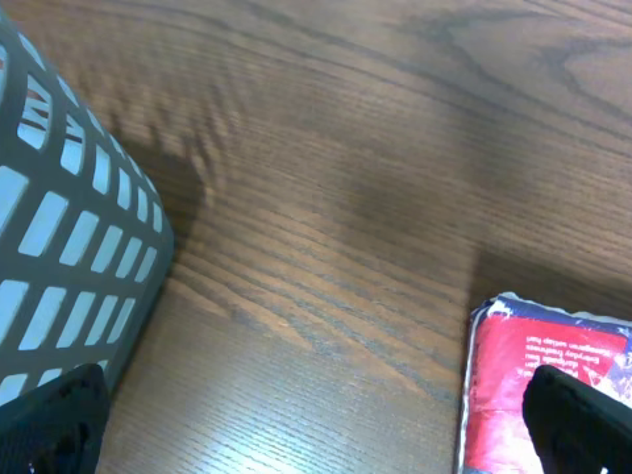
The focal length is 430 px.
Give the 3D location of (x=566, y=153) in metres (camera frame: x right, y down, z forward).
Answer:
(0.171, -0.057, 0.290)

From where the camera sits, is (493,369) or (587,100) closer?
(493,369)

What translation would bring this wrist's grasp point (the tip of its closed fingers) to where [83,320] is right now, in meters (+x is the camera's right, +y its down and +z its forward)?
(-0.108, 0.005, 0.104)

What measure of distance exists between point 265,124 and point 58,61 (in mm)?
192

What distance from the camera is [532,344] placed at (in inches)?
8.25

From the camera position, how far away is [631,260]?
0.880 ft

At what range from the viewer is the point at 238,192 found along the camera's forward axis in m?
0.308

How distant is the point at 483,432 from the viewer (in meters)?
0.208

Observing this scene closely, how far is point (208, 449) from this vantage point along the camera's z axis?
0.267 metres

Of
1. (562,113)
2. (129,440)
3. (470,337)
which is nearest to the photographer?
(470,337)

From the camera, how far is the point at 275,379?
273mm

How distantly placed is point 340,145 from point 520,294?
0.157 m

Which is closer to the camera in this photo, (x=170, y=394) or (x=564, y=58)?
(x=170, y=394)

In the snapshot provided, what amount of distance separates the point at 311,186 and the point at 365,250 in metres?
0.060

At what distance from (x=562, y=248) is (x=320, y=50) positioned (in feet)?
0.736

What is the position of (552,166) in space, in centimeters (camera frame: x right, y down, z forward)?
(16.0, -4.8, 28.9)

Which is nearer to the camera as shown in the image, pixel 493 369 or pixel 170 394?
pixel 493 369

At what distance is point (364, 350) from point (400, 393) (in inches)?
1.32

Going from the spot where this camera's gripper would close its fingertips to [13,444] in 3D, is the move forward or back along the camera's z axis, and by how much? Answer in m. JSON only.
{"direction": "back", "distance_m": 0.028}

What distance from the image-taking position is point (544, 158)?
0.953 ft

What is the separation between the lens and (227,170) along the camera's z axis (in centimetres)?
31.3

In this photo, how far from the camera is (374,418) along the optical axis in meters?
0.261

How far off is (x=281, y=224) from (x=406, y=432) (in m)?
0.155

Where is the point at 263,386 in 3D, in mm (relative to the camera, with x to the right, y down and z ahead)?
(-33, 96, 273)

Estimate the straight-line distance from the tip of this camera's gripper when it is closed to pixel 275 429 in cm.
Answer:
19.3

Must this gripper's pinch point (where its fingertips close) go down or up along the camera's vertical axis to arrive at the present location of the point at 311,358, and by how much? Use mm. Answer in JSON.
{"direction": "down", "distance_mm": 44}

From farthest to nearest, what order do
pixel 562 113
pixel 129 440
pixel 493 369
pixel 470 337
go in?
pixel 562 113
pixel 129 440
pixel 470 337
pixel 493 369
